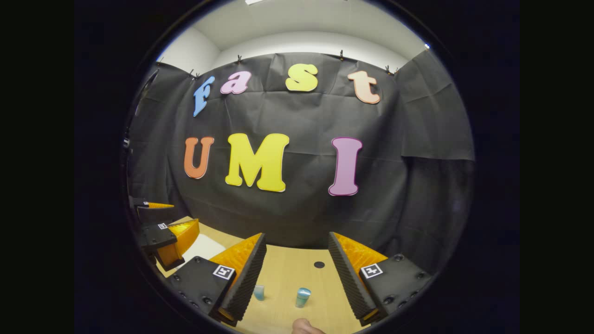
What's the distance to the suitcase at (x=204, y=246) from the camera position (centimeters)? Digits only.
65.9
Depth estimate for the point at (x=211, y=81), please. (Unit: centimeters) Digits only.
78.5
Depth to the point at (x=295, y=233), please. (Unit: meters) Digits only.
0.787
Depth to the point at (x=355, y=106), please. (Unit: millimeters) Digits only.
686
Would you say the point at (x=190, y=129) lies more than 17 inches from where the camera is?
yes
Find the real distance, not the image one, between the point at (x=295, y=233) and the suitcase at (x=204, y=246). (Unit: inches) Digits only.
20.8
